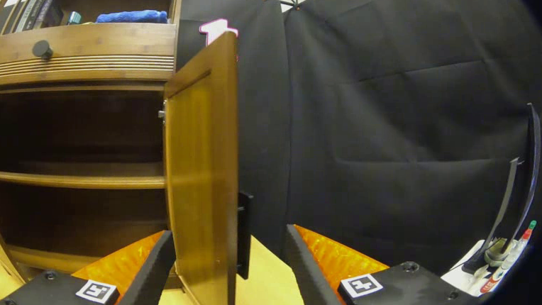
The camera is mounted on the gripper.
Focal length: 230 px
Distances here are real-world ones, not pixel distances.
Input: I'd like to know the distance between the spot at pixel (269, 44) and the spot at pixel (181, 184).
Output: 1.14 metres
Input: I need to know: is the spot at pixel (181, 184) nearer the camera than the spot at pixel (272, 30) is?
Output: yep
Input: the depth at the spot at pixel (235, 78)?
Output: 0.19 metres
